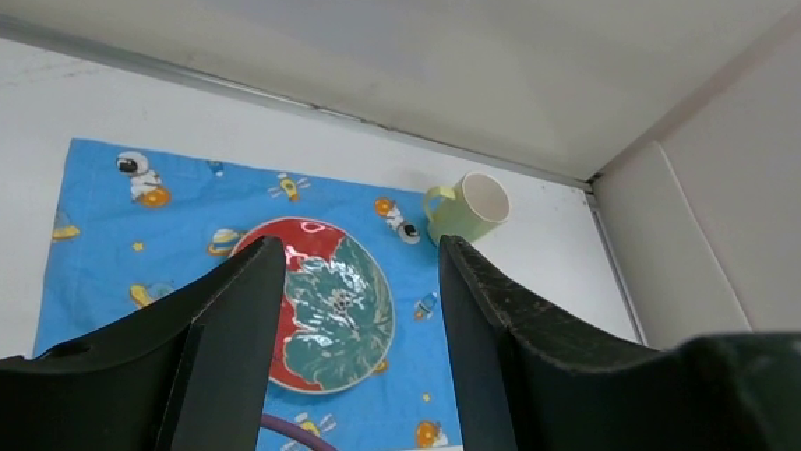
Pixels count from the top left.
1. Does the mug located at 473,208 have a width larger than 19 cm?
Nope
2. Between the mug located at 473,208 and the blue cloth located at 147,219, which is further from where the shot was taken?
The more distant is the mug.
